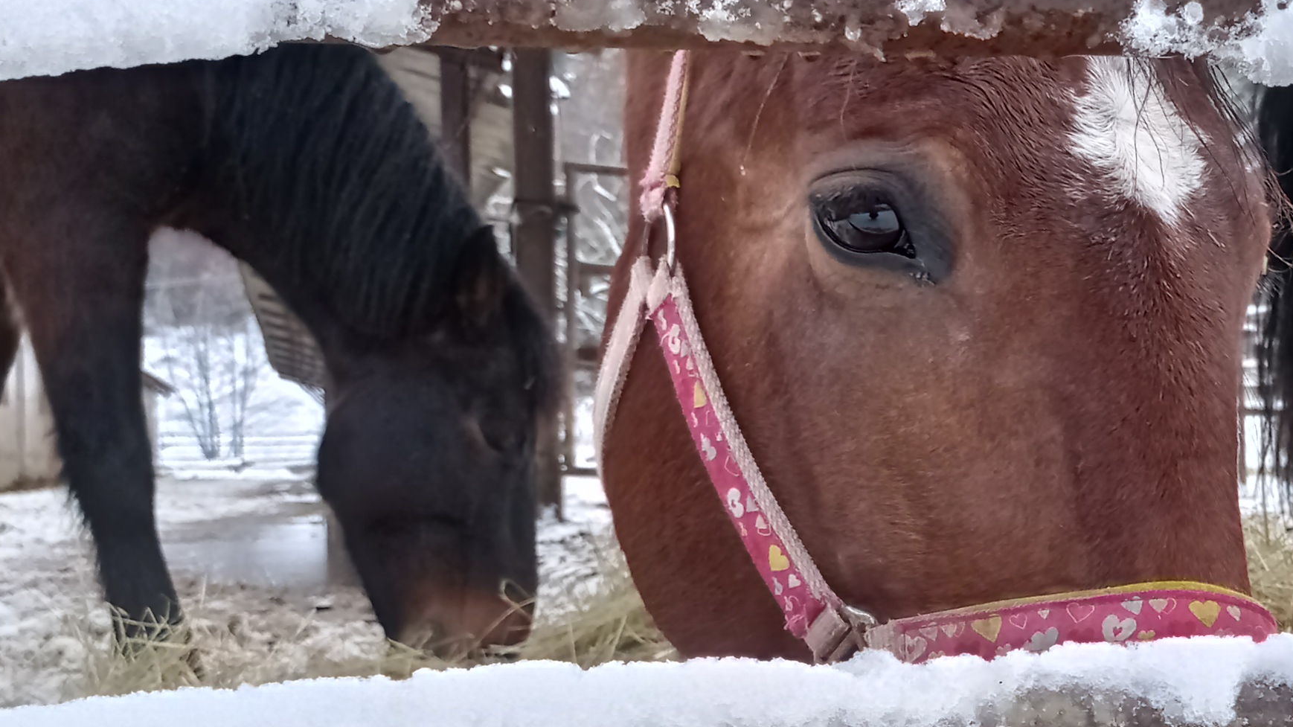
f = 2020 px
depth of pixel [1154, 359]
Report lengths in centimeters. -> Around 82.6 cm.
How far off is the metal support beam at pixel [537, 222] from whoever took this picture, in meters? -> That's 3.492 m.
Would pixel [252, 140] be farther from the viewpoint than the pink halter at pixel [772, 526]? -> yes
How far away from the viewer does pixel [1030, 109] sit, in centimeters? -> Somewhere near 83.8 cm.
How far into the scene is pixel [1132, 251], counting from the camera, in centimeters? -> It's about 83.0 cm away.
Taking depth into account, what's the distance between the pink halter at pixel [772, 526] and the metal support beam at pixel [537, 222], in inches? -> Around 107.6 in.
